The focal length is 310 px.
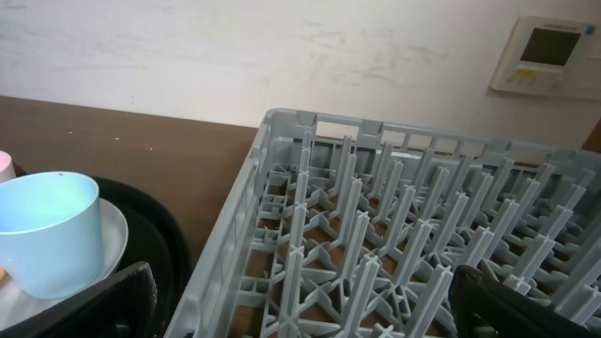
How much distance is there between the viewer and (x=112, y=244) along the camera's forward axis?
303 millimetres

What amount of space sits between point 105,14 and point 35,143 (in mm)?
250

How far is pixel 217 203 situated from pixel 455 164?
0.341m

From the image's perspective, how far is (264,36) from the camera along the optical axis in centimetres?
53.9

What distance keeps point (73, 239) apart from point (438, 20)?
583mm

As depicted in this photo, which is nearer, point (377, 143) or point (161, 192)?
point (161, 192)

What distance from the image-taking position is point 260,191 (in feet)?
1.172

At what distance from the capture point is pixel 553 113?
0.577 meters

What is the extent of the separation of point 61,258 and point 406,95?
0.560m

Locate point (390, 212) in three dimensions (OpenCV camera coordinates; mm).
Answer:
(122, 59, 402)

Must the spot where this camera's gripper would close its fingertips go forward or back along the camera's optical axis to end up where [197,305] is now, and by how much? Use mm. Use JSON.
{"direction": "forward", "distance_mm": 65}

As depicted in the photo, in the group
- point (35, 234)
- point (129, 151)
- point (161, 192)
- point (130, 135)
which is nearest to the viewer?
point (35, 234)

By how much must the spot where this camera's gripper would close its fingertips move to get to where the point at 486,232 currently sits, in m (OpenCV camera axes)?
(0.162, 0.020, 0.165)

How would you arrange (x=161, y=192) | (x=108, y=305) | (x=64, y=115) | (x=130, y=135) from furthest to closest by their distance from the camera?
(x=64, y=115) → (x=130, y=135) → (x=161, y=192) → (x=108, y=305)

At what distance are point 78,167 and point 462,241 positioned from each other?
0.517 m

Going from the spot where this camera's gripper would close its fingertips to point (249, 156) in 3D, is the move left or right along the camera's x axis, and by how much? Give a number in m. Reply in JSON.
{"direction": "left", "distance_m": 0.048}

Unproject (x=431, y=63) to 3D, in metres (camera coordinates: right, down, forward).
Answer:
(0.241, -0.189, 0.548)

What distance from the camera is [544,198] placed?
44.5 centimetres

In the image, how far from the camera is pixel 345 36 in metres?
0.533

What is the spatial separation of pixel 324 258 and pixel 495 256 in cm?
20.2

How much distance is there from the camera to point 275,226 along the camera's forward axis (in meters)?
0.361

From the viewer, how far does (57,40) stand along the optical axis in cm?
55.6

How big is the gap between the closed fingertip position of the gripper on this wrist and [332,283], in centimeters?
20.5

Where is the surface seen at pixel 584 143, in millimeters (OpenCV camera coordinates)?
(573, -50, 604)

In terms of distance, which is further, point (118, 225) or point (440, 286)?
point (118, 225)

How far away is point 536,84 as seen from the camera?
21.42 inches

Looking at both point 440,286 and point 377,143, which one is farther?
point 377,143
